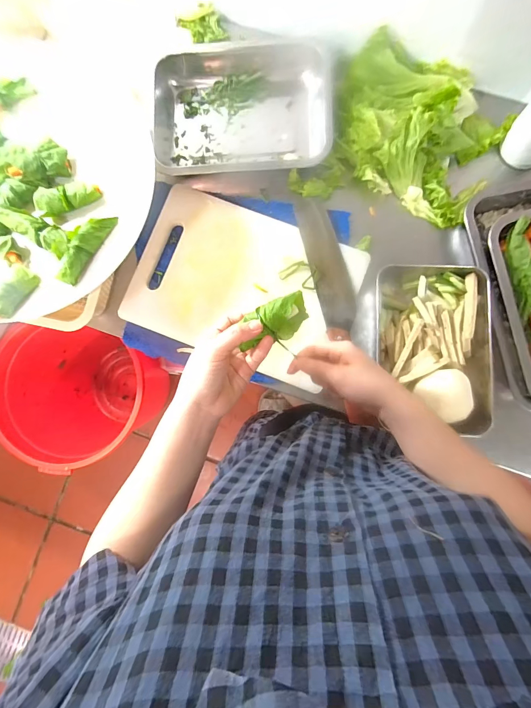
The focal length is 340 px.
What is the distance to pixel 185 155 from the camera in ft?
1.740

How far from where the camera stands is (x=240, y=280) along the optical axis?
487 mm

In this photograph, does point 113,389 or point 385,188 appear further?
point 113,389

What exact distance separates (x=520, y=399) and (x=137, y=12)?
0.822m

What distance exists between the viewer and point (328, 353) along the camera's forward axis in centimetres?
38.0

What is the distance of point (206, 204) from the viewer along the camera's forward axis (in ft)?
1.653

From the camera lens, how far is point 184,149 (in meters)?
0.531

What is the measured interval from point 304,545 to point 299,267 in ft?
1.198

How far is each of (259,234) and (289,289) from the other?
0.096m

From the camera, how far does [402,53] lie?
0.484 meters

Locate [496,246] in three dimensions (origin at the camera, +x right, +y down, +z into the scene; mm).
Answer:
(299, -140, 441)

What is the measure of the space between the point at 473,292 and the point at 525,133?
0.233m

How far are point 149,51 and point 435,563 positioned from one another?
2.375 ft

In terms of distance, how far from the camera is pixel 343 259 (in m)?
0.484

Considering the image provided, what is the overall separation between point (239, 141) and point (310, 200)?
15.0 cm

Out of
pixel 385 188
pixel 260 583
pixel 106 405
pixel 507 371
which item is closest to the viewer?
pixel 260 583

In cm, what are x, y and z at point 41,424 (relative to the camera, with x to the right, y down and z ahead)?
(-69.2, 21.9, 105.3)

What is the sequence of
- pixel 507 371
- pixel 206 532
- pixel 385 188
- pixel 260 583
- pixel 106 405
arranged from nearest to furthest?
1. pixel 260 583
2. pixel 206 532
3. pixel 507 371
4. pixel 385 188
5. pixel 106 405

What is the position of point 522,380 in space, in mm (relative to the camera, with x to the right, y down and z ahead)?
(328, 34, 434)

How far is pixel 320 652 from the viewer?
6.36 inches

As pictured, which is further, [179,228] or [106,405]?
[106,405]

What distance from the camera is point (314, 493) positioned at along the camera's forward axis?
257 mm
